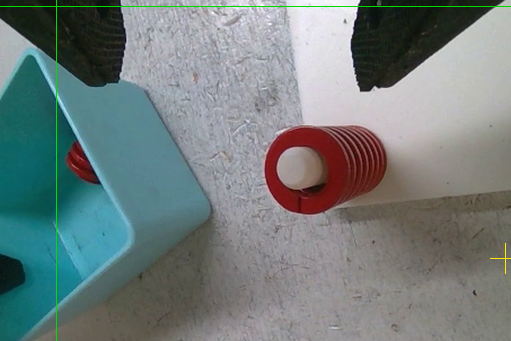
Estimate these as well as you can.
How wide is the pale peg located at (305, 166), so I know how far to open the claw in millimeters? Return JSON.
{"result_mm": 14}

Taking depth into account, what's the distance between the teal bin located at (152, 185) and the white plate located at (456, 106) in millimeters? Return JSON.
{"result_mm": 136}

